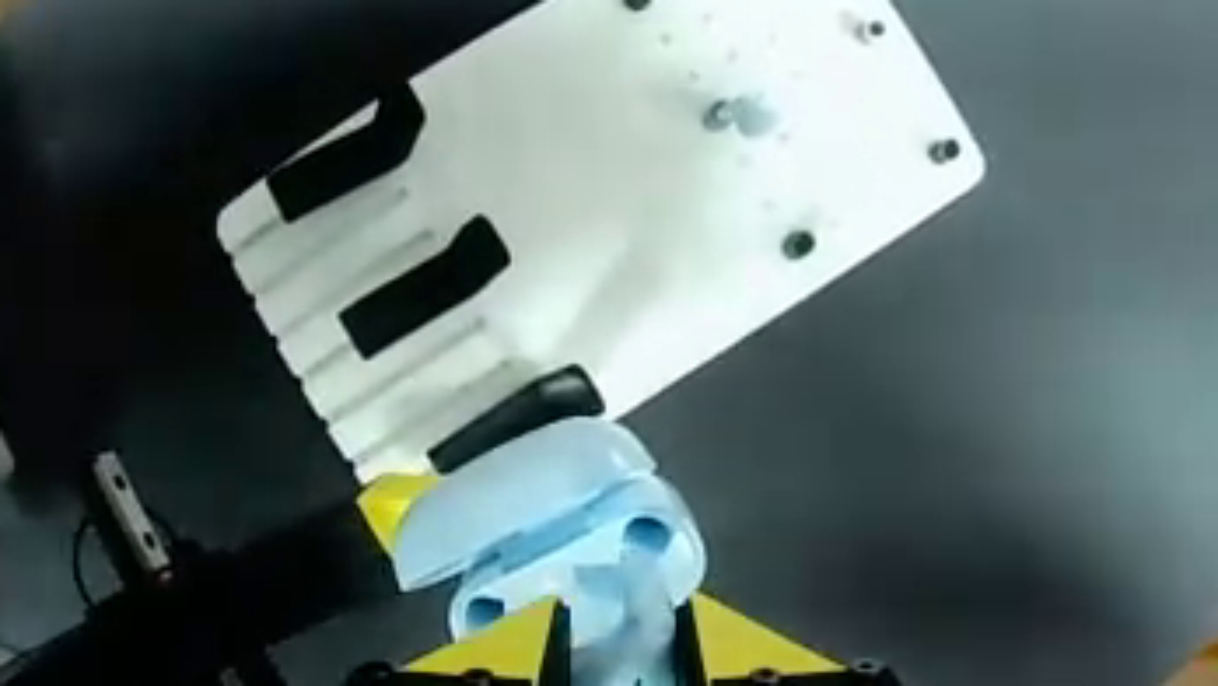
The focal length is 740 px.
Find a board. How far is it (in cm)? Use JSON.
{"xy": [691, 222], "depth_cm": 29.0}
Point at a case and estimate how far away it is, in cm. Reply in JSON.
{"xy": [561, 523], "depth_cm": 12.5}
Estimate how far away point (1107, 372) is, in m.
0.321
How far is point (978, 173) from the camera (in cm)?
30.1
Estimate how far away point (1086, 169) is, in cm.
31.5
